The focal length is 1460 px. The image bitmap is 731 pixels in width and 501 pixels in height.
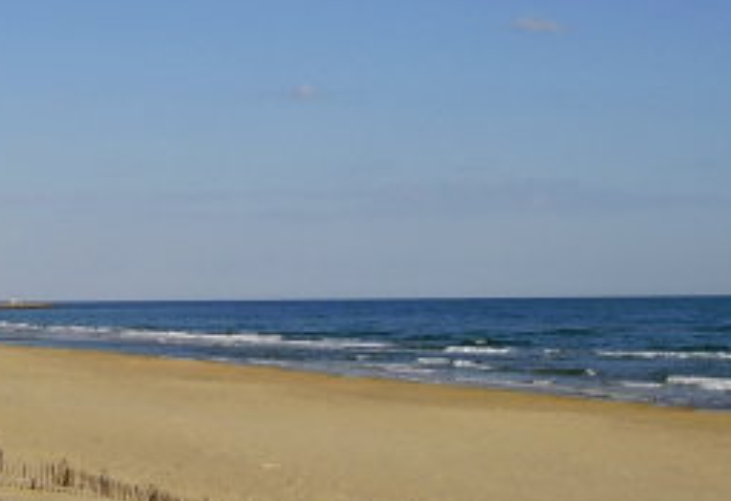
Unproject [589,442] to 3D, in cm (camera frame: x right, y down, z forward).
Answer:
(458, 396, 3035)

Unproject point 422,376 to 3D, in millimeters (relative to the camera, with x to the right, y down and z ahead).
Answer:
(2105, 4701, 54374)

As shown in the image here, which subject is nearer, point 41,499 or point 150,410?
point 41,499

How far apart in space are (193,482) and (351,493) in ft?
9.01

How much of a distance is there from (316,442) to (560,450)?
486 centimetres

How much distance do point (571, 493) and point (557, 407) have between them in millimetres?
15631

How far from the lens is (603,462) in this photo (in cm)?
2727

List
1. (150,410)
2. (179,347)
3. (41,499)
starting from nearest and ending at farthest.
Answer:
(41,499) → (150,410) → (179,347)

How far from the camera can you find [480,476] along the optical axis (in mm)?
24851

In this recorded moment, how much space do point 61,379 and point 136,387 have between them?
4.23m

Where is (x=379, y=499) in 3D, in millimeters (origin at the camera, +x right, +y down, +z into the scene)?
(210, 3799, 22201)

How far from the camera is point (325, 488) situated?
23256mm

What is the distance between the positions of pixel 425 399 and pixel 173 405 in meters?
7.46

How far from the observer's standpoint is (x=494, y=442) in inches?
1181

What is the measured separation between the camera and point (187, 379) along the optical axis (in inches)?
1922

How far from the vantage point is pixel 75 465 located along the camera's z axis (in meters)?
25.1

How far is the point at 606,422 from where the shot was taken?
113 feet

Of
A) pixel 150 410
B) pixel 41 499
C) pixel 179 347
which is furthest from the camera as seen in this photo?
pixel 179 347

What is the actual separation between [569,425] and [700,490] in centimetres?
966

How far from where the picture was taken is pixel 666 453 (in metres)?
28.6

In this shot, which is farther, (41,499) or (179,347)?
(179,347)

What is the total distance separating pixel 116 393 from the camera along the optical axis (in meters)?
41.8
